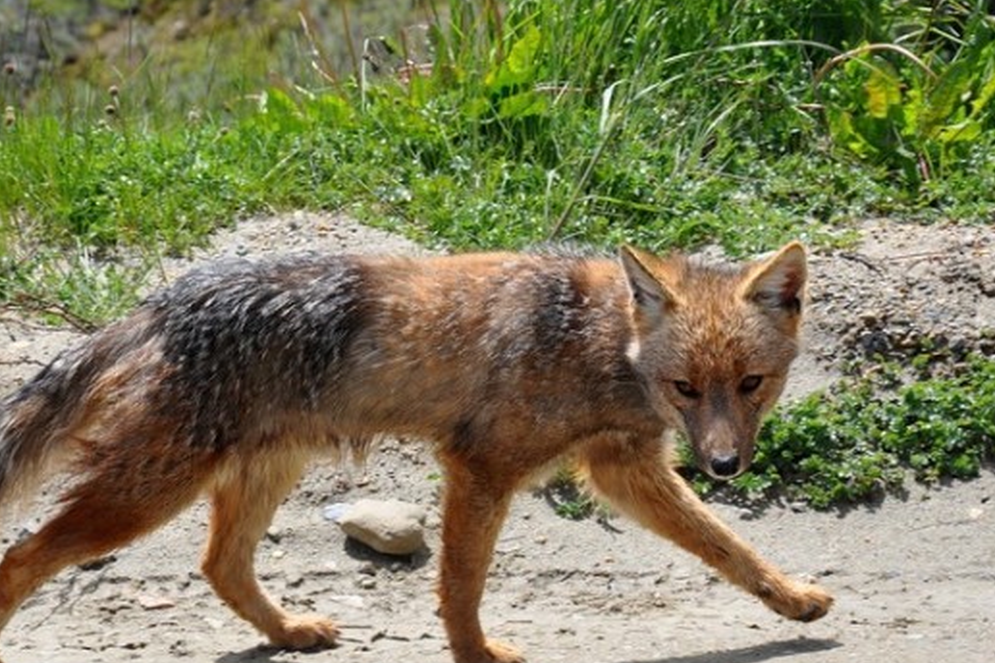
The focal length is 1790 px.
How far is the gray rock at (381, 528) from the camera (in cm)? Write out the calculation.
Edge pixels: (323, 516), (426, 520)
True size ~ 40.5 cm
Size in pixels = sqrt((426 - 323)**2 + (520 - 516)**2) = 103 px
Depth = focal length * true size / size in pixels = 1790 * 40.5 / 103 = 703.8 cm
